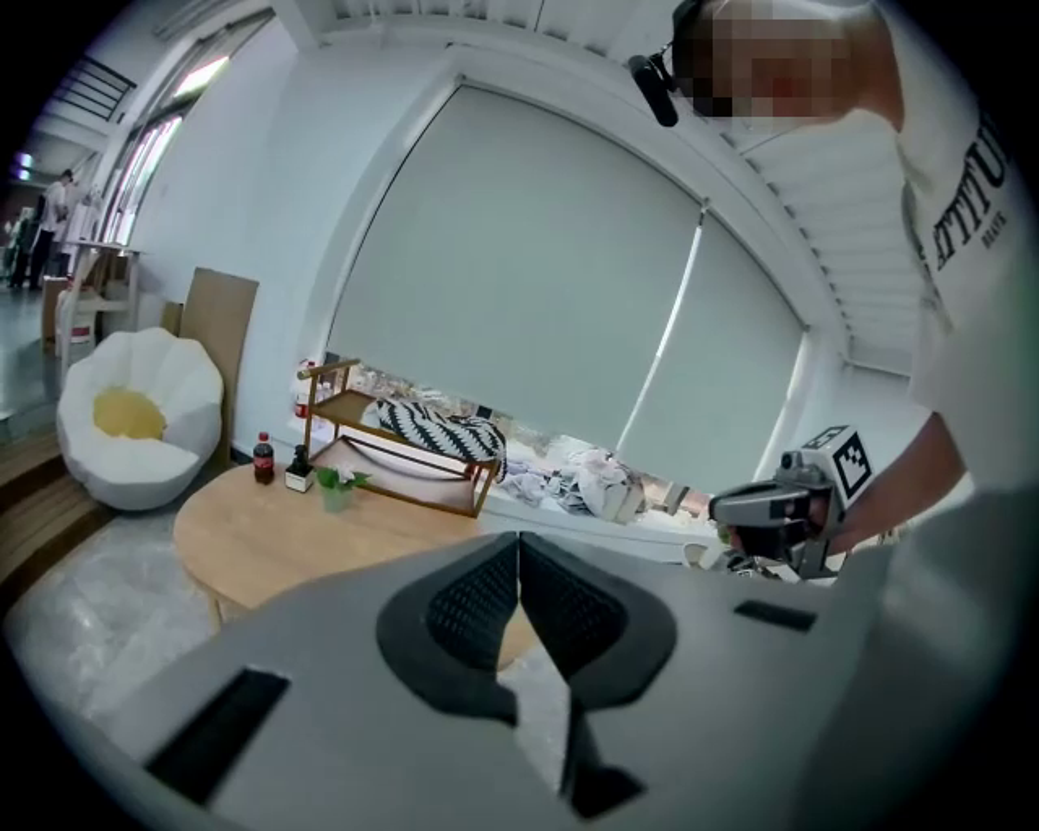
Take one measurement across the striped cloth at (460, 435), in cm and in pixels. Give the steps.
Real size ≈ 48.2 cm
Endpoints: (380, 401), (505, 455)
Size in the image = sqrt((505 - 380)^2 + (455 - 401)^2) = 136 px
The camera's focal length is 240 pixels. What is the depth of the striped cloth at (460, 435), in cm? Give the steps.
Depth = focal length * real size / size in the image = 240 * 48.2 / 136 = 85.1 cm
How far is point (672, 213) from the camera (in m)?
1.113
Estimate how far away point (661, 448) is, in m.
1.483
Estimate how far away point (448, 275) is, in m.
1.070
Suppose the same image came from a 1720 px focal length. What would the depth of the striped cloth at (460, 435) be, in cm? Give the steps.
Depth = focal length * real size / size in the image = 1720 * 48.2 / 136 = 609.6 cm
